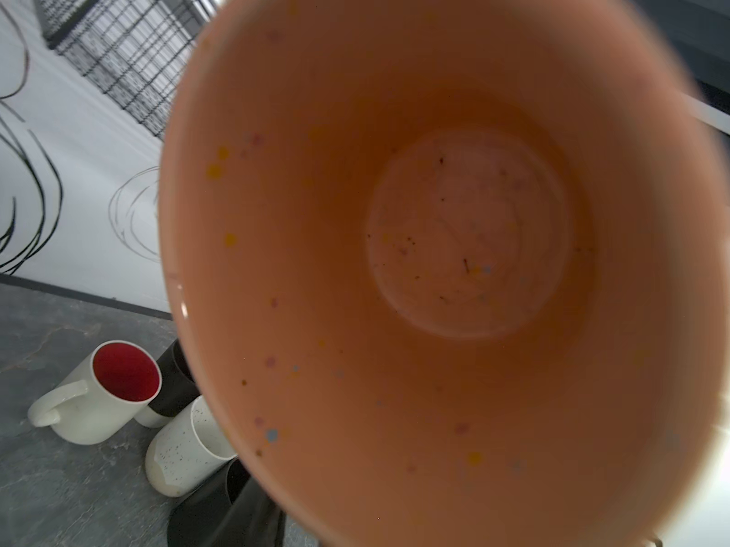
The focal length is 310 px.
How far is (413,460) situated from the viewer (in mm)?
73

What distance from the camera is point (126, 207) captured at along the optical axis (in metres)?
0.441

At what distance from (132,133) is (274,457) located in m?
0.483

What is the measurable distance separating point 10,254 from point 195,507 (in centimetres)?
40.0

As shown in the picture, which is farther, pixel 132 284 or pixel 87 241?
pixel 132 284

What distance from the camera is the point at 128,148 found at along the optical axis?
0.395m

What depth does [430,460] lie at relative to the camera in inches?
2.90

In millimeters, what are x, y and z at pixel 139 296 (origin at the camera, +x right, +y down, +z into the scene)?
(-432, 41, 551)

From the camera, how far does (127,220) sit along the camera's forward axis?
1.487 ft

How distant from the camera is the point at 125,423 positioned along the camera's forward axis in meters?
0.345

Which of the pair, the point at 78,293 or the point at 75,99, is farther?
the point at 78,293

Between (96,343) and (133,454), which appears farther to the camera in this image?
(96,343)

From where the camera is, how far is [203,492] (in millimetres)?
353

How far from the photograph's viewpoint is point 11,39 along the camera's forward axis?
27.5cm

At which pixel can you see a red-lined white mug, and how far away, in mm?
(101, 402), 303 mm

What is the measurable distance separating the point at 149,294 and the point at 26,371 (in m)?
0.256

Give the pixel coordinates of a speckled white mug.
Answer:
(185, 450)

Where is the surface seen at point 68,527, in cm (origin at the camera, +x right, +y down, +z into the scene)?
(-28.8, 23.0, 27.0)

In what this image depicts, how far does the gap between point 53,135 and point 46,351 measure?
24.7 centimetres
